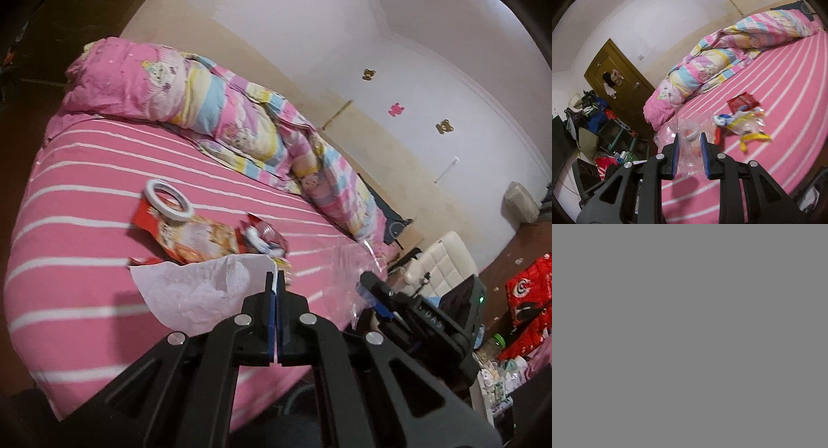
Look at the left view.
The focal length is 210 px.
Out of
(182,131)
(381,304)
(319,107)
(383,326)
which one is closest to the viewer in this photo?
(381,304)

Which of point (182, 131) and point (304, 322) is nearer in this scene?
point (304, 322)

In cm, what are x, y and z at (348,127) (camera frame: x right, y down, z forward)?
(76.8, -101.3, 193.9)

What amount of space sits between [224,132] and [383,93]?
200.8 centimetres

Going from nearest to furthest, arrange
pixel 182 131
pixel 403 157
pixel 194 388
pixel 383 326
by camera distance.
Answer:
pixel 194 388 → pixel 383 326 → pixel 182 131 → pixel 403 157

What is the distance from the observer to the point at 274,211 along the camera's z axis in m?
0.68

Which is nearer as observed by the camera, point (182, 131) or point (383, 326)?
point (383, 326)

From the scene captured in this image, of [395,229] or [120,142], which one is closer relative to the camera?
[120,142]

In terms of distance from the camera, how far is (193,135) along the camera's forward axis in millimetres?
589

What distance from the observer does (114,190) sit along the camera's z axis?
27.6 centimetres

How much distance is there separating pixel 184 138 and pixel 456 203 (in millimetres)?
2012

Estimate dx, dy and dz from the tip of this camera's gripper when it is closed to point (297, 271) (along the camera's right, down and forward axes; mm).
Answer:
(56, 80, 380)

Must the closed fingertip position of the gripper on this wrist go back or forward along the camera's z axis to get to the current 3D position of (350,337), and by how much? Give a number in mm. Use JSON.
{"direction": "back", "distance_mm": 60}

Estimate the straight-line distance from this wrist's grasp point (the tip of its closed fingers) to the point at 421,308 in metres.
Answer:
0.13

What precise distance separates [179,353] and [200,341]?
1.3 centimetres

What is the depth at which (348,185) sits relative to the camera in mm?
970

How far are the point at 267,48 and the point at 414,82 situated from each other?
5.029 ft

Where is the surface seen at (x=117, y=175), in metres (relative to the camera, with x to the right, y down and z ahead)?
(-0.283, -0.088, 0.299)

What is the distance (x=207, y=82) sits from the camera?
0.53m

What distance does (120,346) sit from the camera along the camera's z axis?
0.15m

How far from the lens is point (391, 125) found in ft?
5.51

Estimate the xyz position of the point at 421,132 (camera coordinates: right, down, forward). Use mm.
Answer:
(1384, -869, 1507)

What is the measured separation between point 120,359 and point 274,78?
7.068 feet

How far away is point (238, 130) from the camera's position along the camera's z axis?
2.103ft

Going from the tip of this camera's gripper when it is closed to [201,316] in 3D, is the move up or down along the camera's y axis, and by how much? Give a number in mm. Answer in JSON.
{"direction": "down", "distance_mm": 34}

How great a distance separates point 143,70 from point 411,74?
8.054 feet

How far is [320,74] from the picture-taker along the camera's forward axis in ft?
6.01
